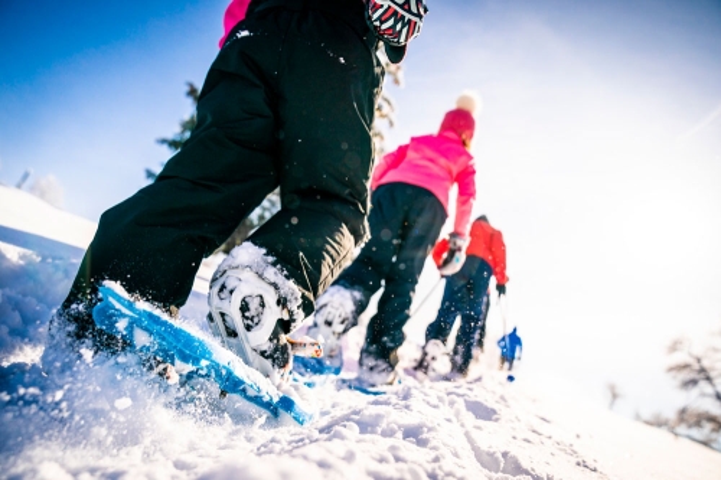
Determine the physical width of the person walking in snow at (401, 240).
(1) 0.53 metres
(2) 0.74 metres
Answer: 1
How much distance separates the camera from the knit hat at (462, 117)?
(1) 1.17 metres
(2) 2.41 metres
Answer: 2
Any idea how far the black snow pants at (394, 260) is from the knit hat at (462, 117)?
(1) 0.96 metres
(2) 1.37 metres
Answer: 1
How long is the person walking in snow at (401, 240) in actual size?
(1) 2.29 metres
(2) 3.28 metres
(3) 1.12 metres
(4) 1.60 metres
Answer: 4
